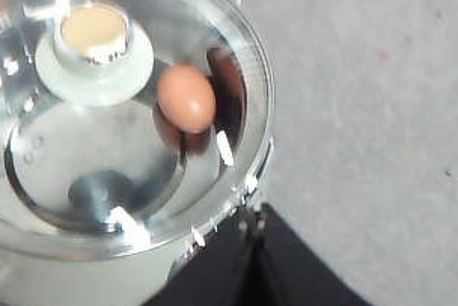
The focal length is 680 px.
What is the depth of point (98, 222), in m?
0.51
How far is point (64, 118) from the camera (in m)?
0.56
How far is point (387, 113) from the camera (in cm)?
64.0
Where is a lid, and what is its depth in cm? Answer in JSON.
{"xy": [36, 139], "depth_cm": 53.7}
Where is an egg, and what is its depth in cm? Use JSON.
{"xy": [187, 98], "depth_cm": 52.2}
